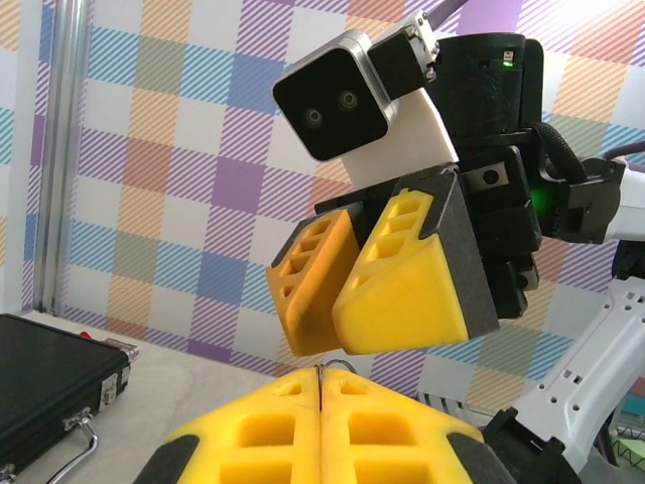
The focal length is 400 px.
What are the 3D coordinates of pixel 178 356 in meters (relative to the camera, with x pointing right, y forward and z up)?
(-0.232, 0.665, -0.191)

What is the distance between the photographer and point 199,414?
0.53 m

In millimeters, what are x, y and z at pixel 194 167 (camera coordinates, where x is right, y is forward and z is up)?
(-222, 715, 137)

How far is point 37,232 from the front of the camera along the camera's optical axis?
734 millimetres

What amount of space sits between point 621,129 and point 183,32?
73.5 centimetres

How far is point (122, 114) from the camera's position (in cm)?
71.5

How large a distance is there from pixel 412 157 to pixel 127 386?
54.6 cm

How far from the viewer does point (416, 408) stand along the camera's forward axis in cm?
7.1

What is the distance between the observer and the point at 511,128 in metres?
0.21

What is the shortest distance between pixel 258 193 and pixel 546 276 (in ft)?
1.69

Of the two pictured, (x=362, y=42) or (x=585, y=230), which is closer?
(x=362, y=42)

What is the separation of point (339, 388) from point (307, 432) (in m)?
0.02

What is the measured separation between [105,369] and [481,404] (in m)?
0.62

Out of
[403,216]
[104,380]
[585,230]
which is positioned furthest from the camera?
[104,380]

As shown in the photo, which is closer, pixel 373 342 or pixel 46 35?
pixel 373 342

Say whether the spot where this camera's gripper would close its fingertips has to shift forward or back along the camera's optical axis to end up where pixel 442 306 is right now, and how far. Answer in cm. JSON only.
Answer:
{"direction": "forward", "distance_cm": 1.8}

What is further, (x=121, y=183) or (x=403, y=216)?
(x=121, y=183)

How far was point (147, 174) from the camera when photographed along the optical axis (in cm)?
72.7

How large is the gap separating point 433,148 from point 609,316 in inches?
13.59

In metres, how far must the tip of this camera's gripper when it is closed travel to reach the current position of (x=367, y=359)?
0.66

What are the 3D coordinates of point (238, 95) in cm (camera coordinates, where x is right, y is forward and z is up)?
(-13.6, 68.4, 25.7)

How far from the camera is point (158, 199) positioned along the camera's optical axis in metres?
0.73

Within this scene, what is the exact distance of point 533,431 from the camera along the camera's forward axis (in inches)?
14.43

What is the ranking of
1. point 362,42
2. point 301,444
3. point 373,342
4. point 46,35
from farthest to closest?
point 46,35, point 362,42, point 373,342, point 301,444

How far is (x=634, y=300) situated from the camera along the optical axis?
38.3 centimetres

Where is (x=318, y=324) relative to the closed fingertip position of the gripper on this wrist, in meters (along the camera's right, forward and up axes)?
(0.000, 0.037, 0.009)

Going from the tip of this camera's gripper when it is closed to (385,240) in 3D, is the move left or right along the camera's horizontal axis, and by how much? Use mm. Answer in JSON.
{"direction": "right", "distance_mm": 21}
